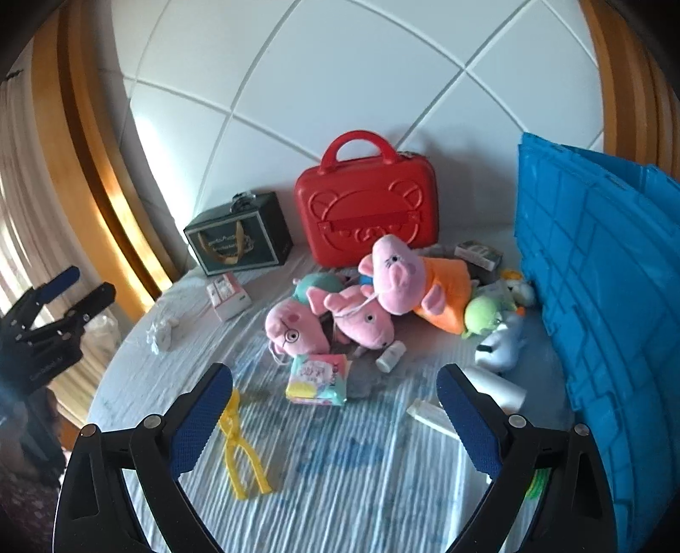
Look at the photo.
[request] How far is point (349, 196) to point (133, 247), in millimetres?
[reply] 809 millimetres.
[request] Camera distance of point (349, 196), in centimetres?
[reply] 48.8 centimetres.
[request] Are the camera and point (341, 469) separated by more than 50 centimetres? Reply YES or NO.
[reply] NO.
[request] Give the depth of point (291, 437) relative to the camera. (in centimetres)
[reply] 33.7 centimetres.
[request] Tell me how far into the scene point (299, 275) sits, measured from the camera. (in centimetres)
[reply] 64.6 centimetres.
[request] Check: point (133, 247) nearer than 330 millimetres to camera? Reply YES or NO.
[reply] NO.
